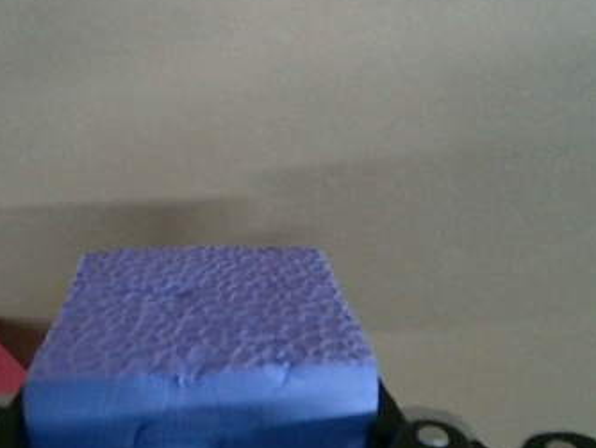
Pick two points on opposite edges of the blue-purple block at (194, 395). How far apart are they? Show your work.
True size ≈ 5.6 cm
Endpoints: (24, 395), (377, 395)
Size in the image = 377 - 24 = 353 px
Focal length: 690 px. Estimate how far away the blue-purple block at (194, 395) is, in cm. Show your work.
Depth = focal length · true size / size in the image = 690 · 5.6 / 353 = 10.9 cm
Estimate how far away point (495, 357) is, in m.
0.249
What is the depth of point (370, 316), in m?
0.241
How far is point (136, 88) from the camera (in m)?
0.212
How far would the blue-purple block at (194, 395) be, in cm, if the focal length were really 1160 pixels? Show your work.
Depth = focal length · true size / size in the image = 1160 · 5.6 / 353 = 18.4 cm
